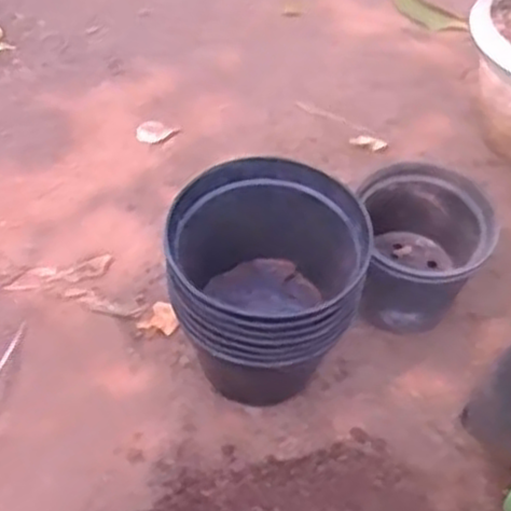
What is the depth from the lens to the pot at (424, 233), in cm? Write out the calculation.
Edge pixels: (418, 161), (418, 332)
True size across the line of sight ≈ 17.7 cm
Apparent size = 332 − 161 = 171 px
Focal length ≈ 810 px
Depth = focal length × true size ÷ apparent size = 810 × 17.7 ÷ 171 = 83.8 cm
